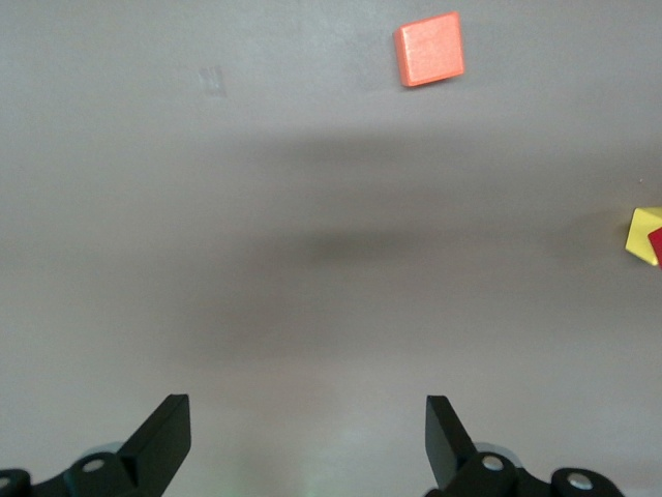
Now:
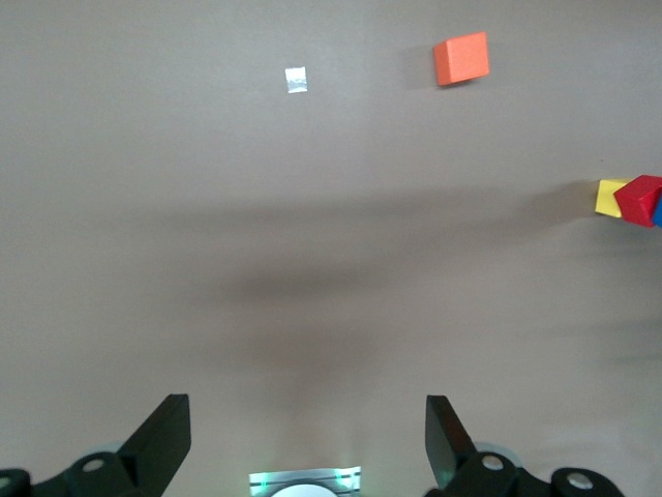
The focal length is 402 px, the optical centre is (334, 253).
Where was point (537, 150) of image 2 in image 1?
[544, 170]
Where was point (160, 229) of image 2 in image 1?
[75, 260]
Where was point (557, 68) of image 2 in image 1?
[577, 56]
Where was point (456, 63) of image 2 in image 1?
[417, 59]
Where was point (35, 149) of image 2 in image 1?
out of view
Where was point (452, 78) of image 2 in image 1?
[413, 79]
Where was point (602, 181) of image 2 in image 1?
[637, 211]
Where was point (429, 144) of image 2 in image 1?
[392, 163]
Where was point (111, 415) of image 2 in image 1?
[53, 444]
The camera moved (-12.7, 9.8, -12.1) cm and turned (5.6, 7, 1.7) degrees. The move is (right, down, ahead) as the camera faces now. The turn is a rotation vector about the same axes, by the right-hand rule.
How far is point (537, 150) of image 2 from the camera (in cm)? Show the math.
Same point in image 1: (544, 170)
Lens distortion: small
Without the rotation = (544, 170) rotated by (-5.6, -7, -1.7) degrees = (481, 209)
Disparity in y = 209 − 150 = 59 px
Pixels from centre = 209 − 253 = -44 px
Depth = (focal length × move down − pixels from centre × move ahead) / disparity = (402 × 9.8 − (-44) × (-12.1)) / 59 = (3939.6 − 532.4) / 59 = 3407.2 / 59 = 57.7 cm
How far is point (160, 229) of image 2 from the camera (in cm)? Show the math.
Same point in image 1: (75, 260)
Lens distortion: small
Without the rotation = (75, 260) rotated by (-5.6, -7, -1.7) degrees = (-2, 311)
Disparity in x = -2 − 160 = -162 px
Pixels from centre = -2 − 334 = -336 px
Depth = (focal length × move right − pixels from centre × move ahead) / disparity = (402 × (-12.7) − (-336) × (-12.1)) / (-162) = (-5105.4 − 4065.6) / (-162) = -9171 / (-162) = 56.6 cm
